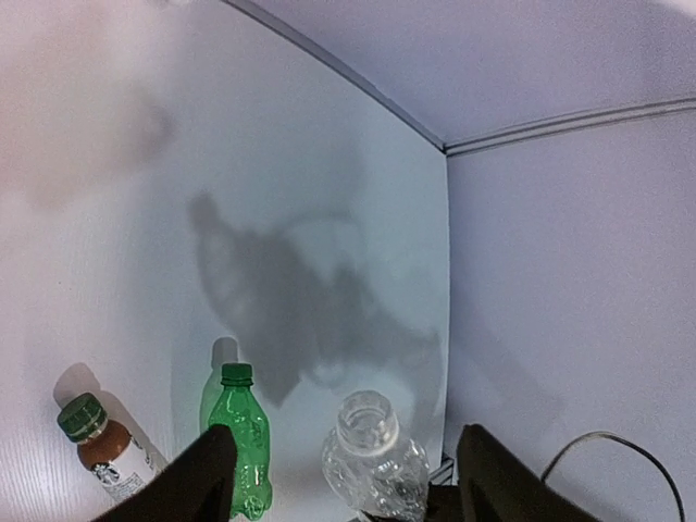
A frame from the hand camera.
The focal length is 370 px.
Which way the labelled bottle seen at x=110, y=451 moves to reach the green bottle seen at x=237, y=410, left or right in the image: right.
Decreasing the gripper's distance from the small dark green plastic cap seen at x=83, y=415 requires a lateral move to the left.
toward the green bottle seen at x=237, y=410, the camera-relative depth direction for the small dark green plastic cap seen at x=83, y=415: farther
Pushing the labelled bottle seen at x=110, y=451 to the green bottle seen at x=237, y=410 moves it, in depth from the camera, farther
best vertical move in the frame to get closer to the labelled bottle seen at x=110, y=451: down
